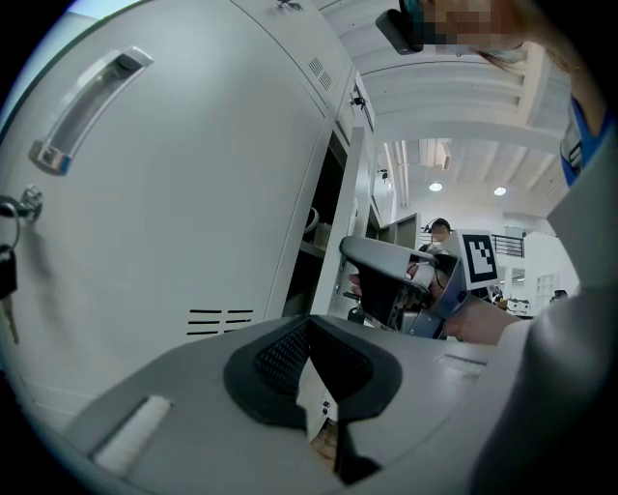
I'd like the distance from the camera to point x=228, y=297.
12 cm.
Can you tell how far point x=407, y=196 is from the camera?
532 cm.
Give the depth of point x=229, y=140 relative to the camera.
10 cm.
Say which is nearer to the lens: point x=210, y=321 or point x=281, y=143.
Point x=210, y=321.
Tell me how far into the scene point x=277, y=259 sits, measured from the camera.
17 cm.
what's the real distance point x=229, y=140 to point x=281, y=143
7 cm.
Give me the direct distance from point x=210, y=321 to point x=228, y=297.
3 cm.
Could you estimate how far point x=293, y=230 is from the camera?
18 cm.
